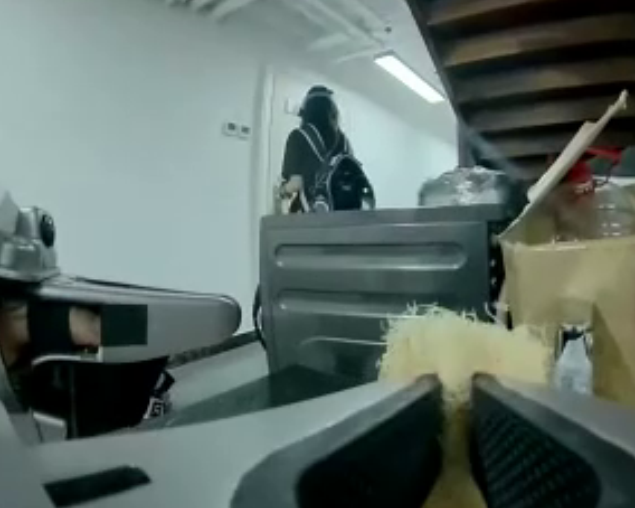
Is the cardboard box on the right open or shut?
The cardboard box is open, with a flap sticking up.
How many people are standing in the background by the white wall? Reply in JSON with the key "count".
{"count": 1}
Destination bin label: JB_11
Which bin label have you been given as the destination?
The destination bin label is JB_11.
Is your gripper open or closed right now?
The gripper is partly closed, with its jaws gripping something between them.
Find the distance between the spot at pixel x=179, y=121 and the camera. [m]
2.15
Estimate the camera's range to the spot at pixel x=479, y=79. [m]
1.75
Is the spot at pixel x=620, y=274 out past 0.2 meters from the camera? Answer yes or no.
yes
